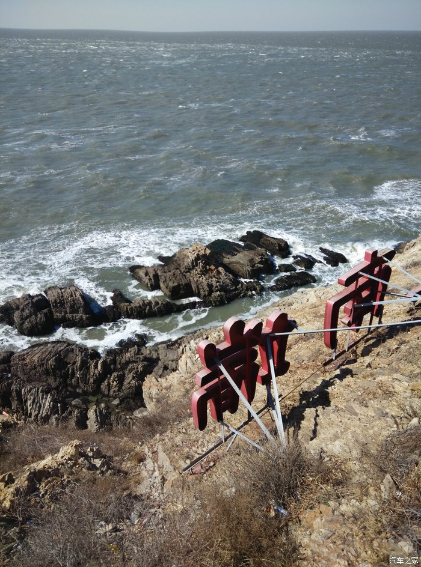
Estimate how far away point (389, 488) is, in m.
5.01
